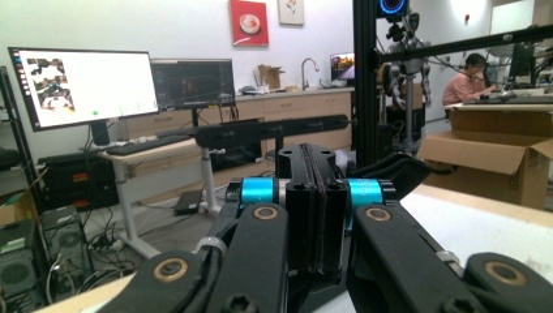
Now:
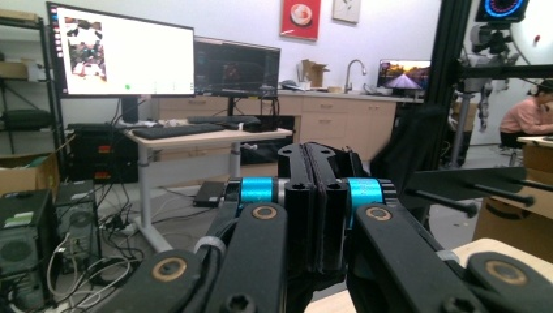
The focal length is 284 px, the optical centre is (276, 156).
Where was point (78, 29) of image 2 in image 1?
[41, 67]
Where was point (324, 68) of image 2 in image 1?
[279, 70]
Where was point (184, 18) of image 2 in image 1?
[141, 44]
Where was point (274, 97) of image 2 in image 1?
[232, 103]
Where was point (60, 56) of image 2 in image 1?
[28, 94]
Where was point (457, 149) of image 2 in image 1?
[410, 126]
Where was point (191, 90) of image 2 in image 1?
[154, 108]
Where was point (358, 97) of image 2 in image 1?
[313, 92]
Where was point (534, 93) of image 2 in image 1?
[464, 66]
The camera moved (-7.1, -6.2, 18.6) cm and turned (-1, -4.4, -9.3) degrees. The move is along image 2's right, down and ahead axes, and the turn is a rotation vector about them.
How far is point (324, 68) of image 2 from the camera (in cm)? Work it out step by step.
Match in image 1: (279, 70)
Lens distortion: small
With the camera's turn undone = (279, 70) rotated by (1, 4.4, 9.3) degrees = (315, 67)
Disparity in x = 315 - 324 = -9 px, too small to triangulate
Depth by eye ≈ 324.4 cm
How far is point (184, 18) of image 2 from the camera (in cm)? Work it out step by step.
Match in image 1: (141, 44)
Lens distortion: small
With the camera's turn undone = (141, 44) rotated by (1, 4.4, 9.3) degrees = (185, 24)
Disparity in y = 24 - 18 = 6 px, too small to triangulate
Depth by eye ≈ 254.4 cm
